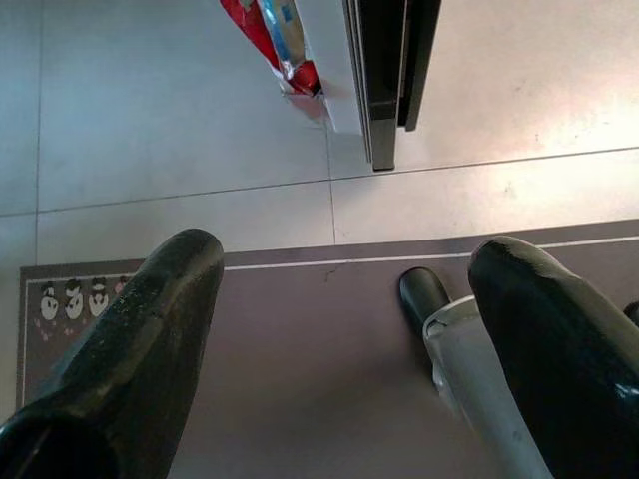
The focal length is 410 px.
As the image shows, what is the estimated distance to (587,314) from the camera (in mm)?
65

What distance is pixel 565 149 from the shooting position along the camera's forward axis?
0.607m

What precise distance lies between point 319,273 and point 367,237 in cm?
9.8

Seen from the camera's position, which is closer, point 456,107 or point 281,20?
point 281,20

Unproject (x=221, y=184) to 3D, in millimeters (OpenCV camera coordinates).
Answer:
(-175, -90, 692)

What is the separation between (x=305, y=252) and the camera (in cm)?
66.6

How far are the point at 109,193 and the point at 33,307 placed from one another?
0.251 meters

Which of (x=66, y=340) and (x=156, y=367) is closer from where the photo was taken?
(x=156, y=367)

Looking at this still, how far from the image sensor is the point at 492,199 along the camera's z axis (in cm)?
62.1

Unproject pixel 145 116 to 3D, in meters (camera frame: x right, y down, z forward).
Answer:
(-0.321, -0.217, 0.724)

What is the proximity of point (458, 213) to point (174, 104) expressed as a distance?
1.718 feet

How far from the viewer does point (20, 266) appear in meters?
0.737

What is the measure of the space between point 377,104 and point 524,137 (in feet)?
1.203

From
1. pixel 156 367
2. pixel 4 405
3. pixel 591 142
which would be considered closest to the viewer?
pixel 156 367

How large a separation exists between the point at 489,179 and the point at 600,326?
0.605m

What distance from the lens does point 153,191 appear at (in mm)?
711

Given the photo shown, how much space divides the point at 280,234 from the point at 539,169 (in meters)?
0.417

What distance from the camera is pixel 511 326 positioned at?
82mm

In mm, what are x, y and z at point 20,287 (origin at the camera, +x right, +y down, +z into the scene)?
(-555, 95, 733)

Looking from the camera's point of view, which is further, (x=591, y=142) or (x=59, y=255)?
(x=59, y=255)

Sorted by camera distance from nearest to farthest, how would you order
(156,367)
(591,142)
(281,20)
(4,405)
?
(156,367)
(281,20)
(591,142)
(4,405)

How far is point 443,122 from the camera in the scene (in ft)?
2.081

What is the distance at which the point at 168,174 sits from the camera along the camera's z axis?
2.324ft
